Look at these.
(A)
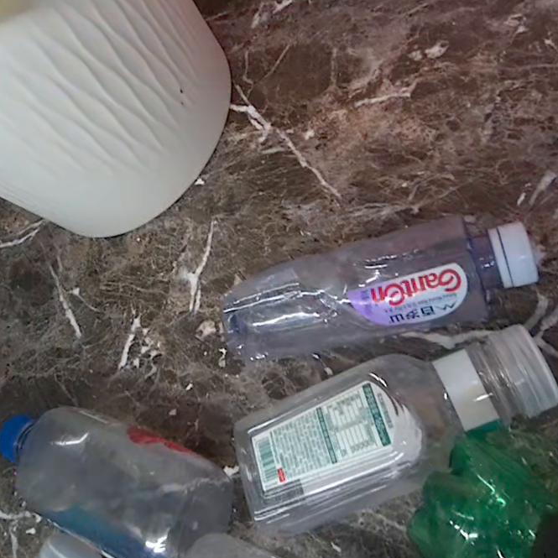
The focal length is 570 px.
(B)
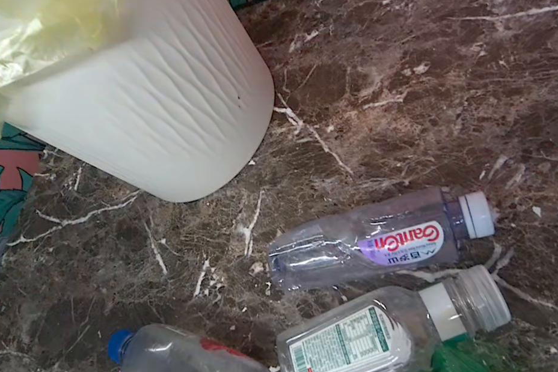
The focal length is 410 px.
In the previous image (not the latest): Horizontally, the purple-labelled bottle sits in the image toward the right.
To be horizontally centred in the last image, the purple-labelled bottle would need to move left.
